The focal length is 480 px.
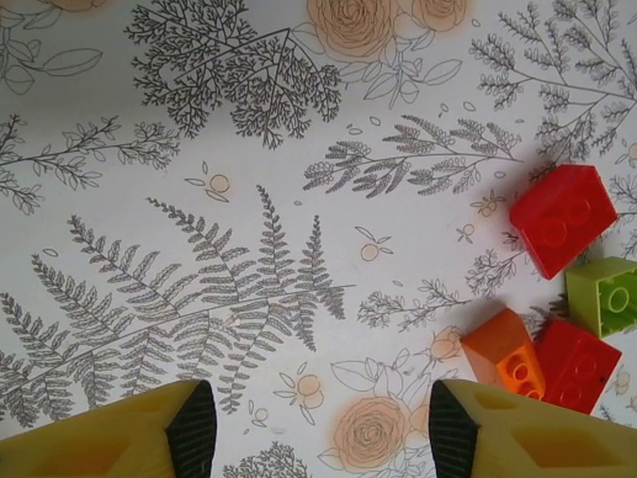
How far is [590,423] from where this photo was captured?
71 mm

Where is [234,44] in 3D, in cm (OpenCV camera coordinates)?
(-3.3, -7.6, 18.4)

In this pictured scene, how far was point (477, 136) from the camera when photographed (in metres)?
0.224

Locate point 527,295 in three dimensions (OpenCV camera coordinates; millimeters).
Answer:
(109, 29, 250)

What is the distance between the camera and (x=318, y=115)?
0.199 meters

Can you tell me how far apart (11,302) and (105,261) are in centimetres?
3.6

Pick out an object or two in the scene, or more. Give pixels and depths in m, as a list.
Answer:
- orange brick (507, 355): 0.218 m
- light green brick (608, 295): 0.240 m

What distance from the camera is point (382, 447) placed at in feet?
0.787

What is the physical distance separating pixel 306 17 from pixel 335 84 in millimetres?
29

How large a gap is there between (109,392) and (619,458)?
18.4 centimetres

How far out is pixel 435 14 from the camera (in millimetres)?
207

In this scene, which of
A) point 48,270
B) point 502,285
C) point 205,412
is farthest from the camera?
point 502,285

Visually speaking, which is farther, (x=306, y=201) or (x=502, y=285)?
(x=502, y=285)

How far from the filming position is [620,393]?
28.5cm

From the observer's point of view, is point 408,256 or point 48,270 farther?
point 408,256

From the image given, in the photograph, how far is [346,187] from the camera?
209 millimetres

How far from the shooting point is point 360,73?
202 millimetres

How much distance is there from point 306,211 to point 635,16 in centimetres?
19.7
